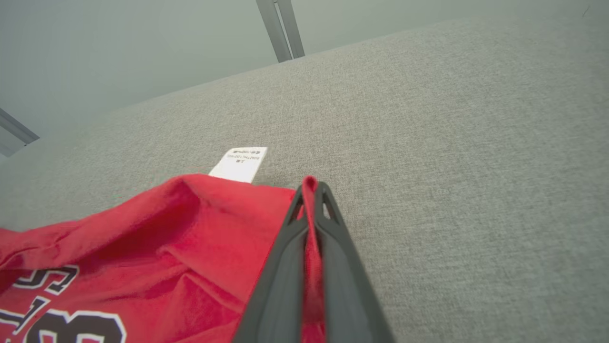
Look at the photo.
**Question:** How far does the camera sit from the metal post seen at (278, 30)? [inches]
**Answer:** I'd say 22.4 in.

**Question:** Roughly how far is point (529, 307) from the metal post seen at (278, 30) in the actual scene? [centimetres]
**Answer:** About 64.1 cm.

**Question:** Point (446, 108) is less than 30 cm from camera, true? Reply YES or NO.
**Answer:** YES

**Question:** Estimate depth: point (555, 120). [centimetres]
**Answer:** Estimated at 15.4 cm.

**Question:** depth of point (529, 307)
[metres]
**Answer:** Its depth is about 0.100 m.

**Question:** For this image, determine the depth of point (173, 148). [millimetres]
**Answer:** Somewhere near 244 mm.

